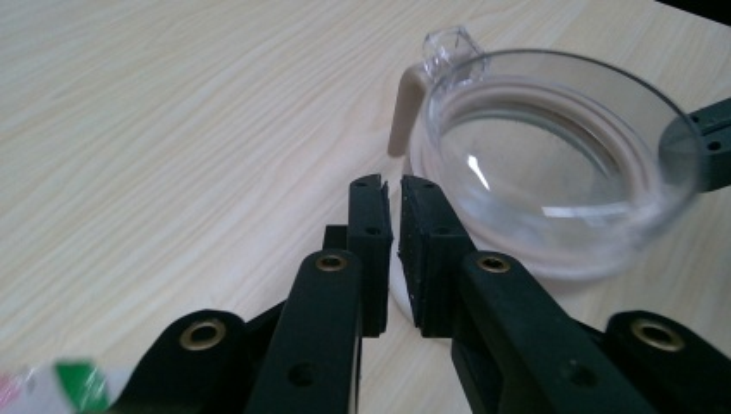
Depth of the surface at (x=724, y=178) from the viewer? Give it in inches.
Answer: 4.5 in
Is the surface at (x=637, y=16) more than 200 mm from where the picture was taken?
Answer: yes
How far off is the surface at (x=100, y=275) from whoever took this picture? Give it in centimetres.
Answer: 18.9 cm
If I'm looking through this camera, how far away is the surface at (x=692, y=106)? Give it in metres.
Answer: 0.272 m
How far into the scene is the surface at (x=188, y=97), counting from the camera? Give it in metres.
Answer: 0.260 m
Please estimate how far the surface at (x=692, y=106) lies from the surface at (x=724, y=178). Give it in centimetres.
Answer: 21.6 cm
